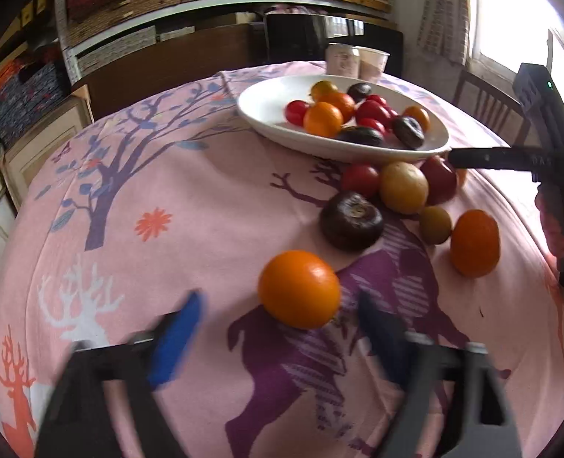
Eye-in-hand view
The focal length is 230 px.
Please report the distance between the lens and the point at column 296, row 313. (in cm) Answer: 9.4 centimeters
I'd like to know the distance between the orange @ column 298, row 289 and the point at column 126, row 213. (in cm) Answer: 16.2 centimeters
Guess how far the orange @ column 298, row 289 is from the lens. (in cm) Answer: 9.4 centimeters
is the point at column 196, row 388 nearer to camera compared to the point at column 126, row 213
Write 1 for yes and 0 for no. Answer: 1
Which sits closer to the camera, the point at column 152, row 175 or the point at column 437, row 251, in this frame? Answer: the point at column 437, row 251
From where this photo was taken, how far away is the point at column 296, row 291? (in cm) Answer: 9.4 centimeters
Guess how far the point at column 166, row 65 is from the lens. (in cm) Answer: 72.2 centimeters
